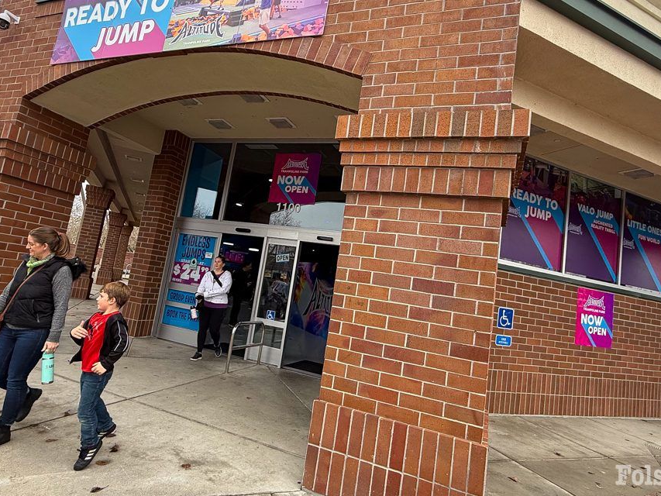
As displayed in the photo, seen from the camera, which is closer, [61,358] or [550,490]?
[550,490]

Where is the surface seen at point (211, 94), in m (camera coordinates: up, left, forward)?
(1.82, 1.41, 4.68)

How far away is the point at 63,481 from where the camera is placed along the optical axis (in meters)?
2.38

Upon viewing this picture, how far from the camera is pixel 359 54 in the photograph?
3011mm

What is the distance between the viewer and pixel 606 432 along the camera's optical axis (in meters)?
5.22

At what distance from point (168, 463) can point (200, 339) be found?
346 cm

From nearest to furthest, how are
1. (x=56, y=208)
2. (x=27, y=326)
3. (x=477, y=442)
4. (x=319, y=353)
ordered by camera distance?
(x=477, y=442), (x=27, y=326), (x=56, y=208), (x=319, y=353)

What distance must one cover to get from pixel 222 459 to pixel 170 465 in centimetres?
37

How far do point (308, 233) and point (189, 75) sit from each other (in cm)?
291

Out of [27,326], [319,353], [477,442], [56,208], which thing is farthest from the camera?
[319,353]

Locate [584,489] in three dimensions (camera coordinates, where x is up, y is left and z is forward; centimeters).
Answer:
(-203, -213, 335)

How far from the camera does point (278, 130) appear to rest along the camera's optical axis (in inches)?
259

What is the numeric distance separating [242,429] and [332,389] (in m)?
1.37

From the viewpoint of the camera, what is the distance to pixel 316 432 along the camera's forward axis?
2624mm

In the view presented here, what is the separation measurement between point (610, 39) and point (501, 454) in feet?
13.1

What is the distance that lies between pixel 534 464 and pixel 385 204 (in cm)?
296

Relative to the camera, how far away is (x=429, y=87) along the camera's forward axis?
2.75m

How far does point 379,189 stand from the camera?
8.99 feet

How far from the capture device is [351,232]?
282cm

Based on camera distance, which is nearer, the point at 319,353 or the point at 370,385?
the point at 370,385

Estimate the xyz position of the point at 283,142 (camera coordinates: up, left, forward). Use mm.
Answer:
(1841, 834, 6915)

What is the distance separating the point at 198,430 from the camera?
338 centimetres
